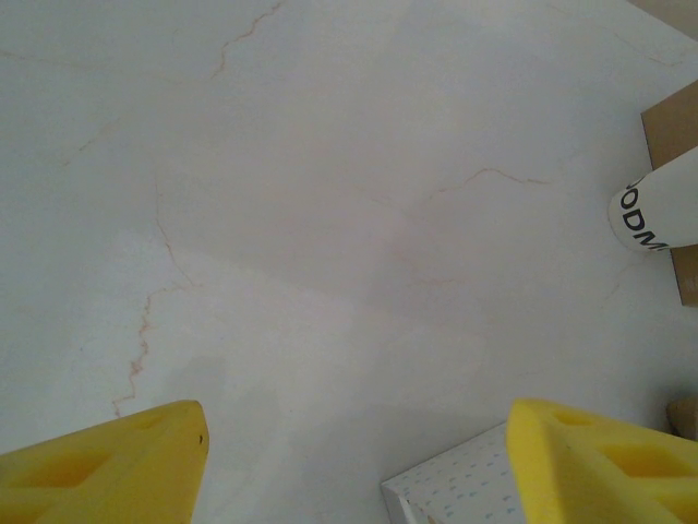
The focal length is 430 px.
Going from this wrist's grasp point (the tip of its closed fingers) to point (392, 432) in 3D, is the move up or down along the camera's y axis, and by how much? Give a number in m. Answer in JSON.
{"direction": "down", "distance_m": 0.076}

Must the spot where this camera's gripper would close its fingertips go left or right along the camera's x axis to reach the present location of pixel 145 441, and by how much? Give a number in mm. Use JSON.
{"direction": "left", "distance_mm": 36}

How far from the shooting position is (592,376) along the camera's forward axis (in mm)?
340

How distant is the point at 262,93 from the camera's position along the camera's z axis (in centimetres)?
30.8

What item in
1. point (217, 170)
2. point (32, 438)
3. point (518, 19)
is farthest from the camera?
point (518, 19)

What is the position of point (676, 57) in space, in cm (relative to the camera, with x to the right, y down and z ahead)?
(37.8, -23.6, 49.1)

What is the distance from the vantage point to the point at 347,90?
333 mm

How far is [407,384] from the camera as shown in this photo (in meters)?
0.29

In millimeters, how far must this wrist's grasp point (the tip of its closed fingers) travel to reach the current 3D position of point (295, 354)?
181

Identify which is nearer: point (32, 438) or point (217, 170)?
point (32, 438)

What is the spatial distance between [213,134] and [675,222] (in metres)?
0.36

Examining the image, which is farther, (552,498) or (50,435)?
(50,435)

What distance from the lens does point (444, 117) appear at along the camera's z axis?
35.7cm

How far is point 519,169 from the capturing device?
14.54 inches

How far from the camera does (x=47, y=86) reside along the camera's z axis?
261 millimetres

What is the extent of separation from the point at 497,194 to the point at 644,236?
136 millimetres

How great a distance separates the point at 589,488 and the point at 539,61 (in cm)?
44.3

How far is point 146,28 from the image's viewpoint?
0.957ft

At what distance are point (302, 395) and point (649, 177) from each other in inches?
13.34

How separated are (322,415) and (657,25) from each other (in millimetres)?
574

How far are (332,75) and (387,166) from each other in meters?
0.08

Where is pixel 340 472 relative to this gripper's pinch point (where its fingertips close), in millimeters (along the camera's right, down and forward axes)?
(-7, 94, 168)

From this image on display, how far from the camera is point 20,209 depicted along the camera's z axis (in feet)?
0.79

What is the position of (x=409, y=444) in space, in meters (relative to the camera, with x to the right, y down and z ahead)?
(0.039, 0.120, 0.279)

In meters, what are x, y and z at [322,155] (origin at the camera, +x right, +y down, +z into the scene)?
(-0.020, -0.077, 0.311)

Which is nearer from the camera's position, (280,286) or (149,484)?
(149,484)

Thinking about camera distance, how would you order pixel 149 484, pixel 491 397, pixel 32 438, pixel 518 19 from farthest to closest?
pixel 518 19 > pixel 491 397 > pixel 32 438 > pixel 149 484
